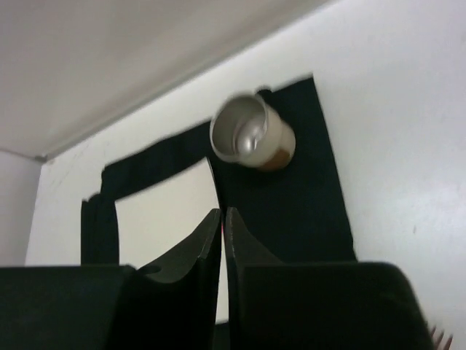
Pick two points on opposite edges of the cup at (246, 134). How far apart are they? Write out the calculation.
True size ≈ 10.1 cm
Opposite edges: (220, 108), (281, 168)
Size in the image = √((281 − 220)² + (168 − 108)²) = 86 px
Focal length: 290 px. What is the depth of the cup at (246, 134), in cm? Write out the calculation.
Distance = focal length × true size / size in the image = 290 × 10.1 / 86 = 34.1 cm
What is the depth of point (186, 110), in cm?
49.6
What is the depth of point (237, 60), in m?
0.461
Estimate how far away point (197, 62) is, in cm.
50.6
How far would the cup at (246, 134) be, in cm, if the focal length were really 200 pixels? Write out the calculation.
Distance = focal length × true size / size in the image = 200 × 10.1 / 86 = 23.5 cm
